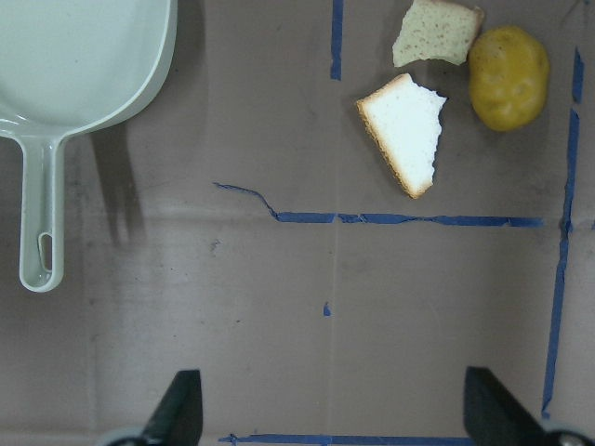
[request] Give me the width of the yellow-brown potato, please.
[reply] 6.7 cm
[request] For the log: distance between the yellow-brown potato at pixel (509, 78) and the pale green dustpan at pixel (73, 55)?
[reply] 40.1 cm
